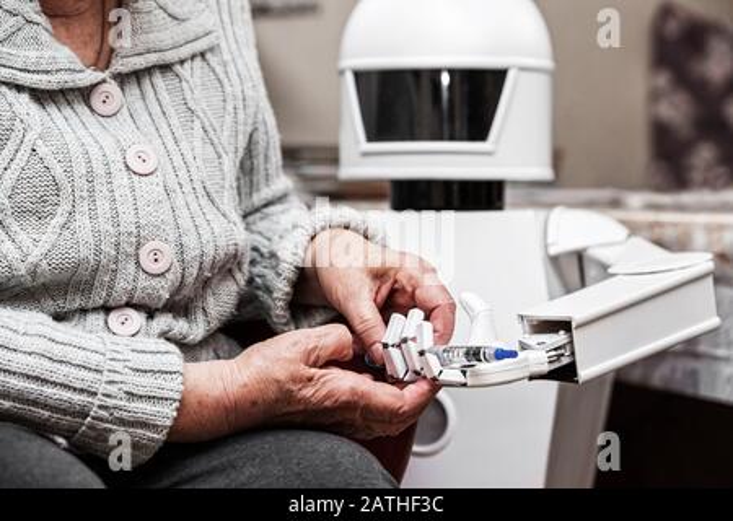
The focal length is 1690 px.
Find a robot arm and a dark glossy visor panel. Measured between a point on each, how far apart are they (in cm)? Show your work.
Robot arm: pixel (574, 319), depth: about 117.4 cm
Dark glossy visor panel: pixel (429, 105), depth: about 152.5 cm
Difference across the image: about 20.2 cm
Depth difference = 152.5 - 117.4 = 35.1 cm
Straight-line distance = sqrt(difference across the image^2 + depth difference^2) = sqrt(20.2^2 + 35.1^2) = 40.5 cm
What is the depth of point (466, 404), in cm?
156.8
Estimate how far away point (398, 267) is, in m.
1.30
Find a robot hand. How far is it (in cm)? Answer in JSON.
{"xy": [469, 357], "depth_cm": 114.7}
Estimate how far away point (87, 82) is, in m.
1.21
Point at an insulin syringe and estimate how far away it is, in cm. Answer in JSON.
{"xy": [471, 354], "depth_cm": 114.8}
